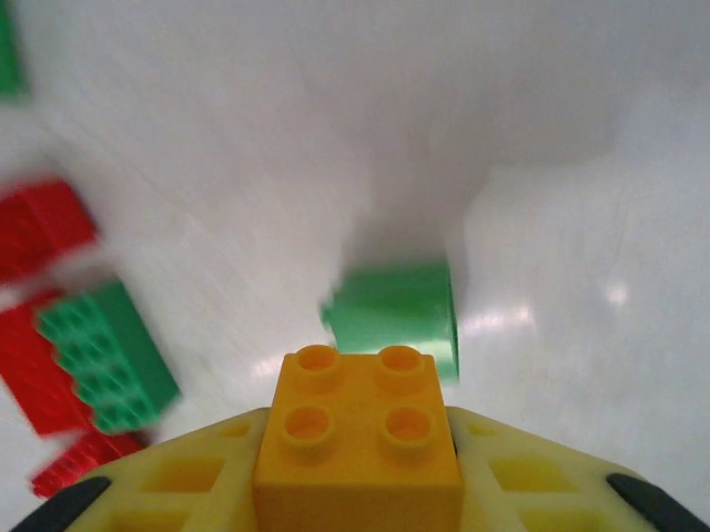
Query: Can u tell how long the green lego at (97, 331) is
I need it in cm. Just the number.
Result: 6.4
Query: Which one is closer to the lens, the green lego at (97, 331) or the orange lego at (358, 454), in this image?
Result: orange lego
